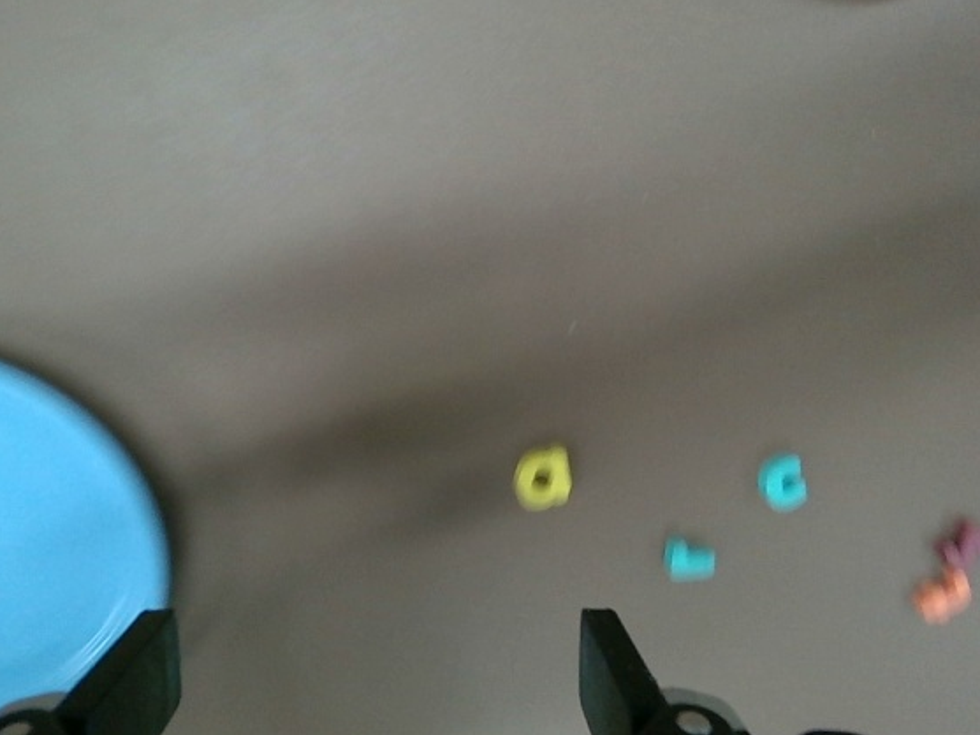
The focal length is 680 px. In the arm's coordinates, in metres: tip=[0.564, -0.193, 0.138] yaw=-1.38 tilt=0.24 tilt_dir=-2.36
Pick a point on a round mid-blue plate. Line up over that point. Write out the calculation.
Round mid-blue plate: at (14, 544)
Going straight down, the gripper lands at: (355, 411)
Offset right in the image ≈ -0.151 m
Offset up in the image ≈ -0.048 m
Image right, in the arm's axes = (cos(yaw), sin(yaw)) = (cos(-1.38), sin(-1.38)) = (0.190, -0.982)
Image up, in the arm's axes = (-sin(yaw), cos(yaw)) = (0.982, 0.190)
Move = offset right × image right + offset up × image up = -0.151 × (0.190, -0.982) + (-0.048) × (0.982, 0.190) = (-0.076, 0.139) m
Goal = tip + move = (0.564, -0.193) + (-0.076, 0.139) = (0.488, -0.054) m
Distance to move = √((-0.076)² + 0.139²) = 0.158 m
Already lined up (within 0.02 m)? 0.158 ≥ 0.02, so no
